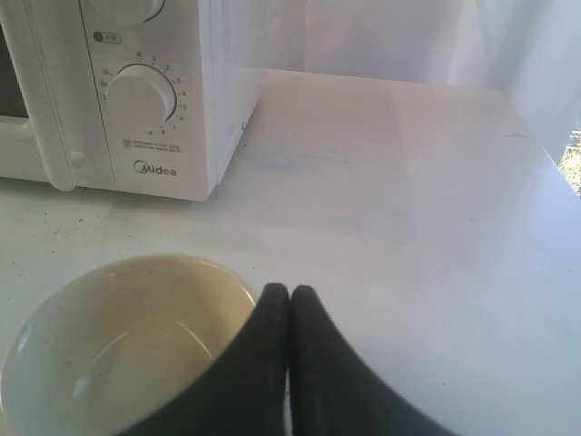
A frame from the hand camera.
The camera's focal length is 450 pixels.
pixel (456, 275) rearward offset from the bowl at (119, 349) = 8.8 centimetres.
depth of pixel (31, 177) = 40.8 centimetres.
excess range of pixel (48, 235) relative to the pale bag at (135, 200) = Pale bag not visible.
